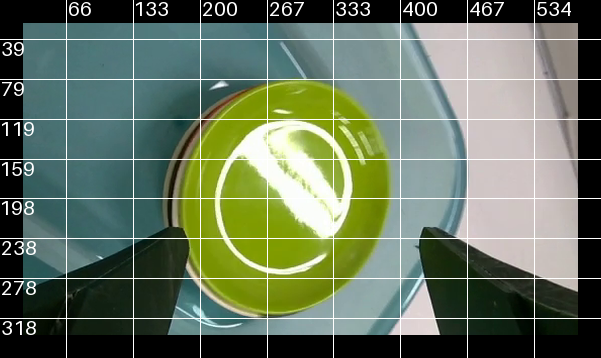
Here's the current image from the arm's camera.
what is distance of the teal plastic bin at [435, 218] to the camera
Roughly 410 millimeters
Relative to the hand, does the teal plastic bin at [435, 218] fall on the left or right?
Right
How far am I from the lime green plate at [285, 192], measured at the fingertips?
Roughly 103 millimeters
